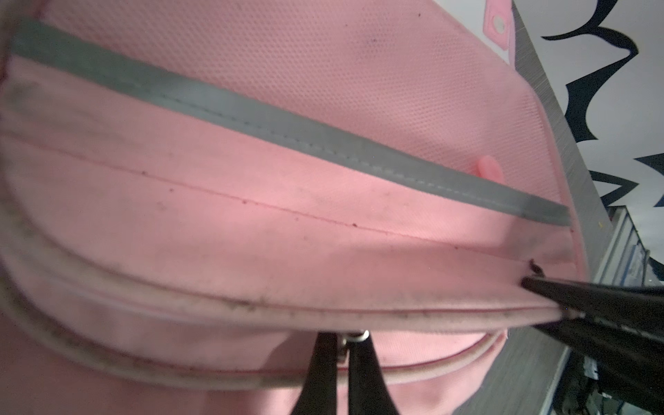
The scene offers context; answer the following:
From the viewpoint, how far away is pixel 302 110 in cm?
8.3

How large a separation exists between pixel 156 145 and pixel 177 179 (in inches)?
0.41

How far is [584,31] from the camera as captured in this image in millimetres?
389

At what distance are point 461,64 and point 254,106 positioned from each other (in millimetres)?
114

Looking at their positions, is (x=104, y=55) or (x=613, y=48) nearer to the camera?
(x=104, y=55)

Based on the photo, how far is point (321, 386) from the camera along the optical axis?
6.1 centimetres

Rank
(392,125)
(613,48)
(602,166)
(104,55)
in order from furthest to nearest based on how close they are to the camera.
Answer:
(602,166) > (613,48) > (392,125) > (104,55)

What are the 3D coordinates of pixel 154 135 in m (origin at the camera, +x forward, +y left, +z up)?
(0.066, 0.052, 0.017)

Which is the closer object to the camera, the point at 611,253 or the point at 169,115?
the point at 169,115

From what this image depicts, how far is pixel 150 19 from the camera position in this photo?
0.225 feet

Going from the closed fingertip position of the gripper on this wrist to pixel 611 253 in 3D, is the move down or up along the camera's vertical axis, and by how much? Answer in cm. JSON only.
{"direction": "down", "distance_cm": 4.0}

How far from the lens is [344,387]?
9.5cm

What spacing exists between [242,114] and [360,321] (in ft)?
0.250

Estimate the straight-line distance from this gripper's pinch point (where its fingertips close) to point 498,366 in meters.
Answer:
0.270

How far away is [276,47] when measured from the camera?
8.1 cm

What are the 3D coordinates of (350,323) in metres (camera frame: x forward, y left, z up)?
(0.082, -0.004, -0.041)

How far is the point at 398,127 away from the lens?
9.8 centimetres

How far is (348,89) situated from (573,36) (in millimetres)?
554

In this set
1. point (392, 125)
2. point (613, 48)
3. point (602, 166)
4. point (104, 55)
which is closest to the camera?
point (104, 55)

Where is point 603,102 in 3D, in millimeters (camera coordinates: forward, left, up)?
(412, -471, 161)

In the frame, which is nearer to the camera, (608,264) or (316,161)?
(316,161)

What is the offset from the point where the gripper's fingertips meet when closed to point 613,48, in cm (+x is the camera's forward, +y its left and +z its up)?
(28.1, -44.6, 28.0)

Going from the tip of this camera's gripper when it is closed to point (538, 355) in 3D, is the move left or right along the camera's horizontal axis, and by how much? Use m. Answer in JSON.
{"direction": "right", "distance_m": 0.250}

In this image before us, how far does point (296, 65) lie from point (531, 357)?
15.38 inches

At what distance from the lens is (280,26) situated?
0.081 m

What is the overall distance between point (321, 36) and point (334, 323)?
9.8cm

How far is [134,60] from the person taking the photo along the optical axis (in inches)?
2.56
